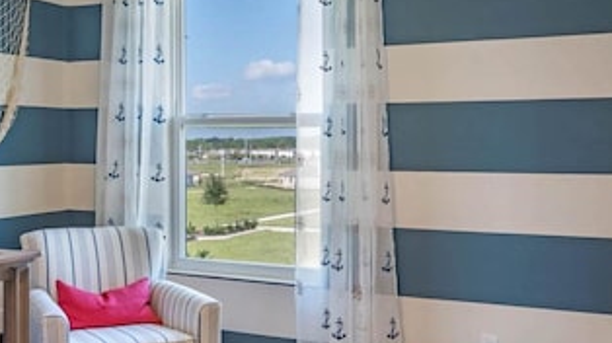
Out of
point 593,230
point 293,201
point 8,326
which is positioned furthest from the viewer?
point 293,201

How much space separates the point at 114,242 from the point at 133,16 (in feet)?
3.50

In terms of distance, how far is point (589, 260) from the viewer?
294 centimetres

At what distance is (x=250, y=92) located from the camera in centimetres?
363

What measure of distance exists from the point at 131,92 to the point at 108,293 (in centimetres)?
97

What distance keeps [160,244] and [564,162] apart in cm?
175

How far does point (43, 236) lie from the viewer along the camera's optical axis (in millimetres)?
3206

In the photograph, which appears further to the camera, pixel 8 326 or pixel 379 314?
pixel 379 314

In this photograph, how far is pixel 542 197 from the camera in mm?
3009

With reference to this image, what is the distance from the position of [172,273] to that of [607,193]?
6.50ft

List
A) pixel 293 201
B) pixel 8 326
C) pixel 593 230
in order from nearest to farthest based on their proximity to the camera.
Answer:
pixel 8 326, pixel 593 230, pixel 293 201

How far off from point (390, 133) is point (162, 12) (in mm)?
1246

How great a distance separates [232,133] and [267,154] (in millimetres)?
211

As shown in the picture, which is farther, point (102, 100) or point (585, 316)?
point (102, 100)

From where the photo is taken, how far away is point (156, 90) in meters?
3.63

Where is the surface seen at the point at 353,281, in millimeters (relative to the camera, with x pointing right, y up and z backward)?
(197, -461, -3204)

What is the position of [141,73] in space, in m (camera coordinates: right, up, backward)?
(-0.78, 0.46, -3.61)

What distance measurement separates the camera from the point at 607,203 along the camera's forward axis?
2917 millimetres

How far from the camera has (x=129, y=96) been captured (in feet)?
11.9

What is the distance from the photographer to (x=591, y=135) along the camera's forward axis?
9.62ft

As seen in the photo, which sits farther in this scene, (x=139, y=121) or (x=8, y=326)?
(x=139, y=121)

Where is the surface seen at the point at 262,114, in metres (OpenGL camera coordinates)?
(-0.21, 0.27, -3.60)

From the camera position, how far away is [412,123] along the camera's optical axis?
10.5 ft
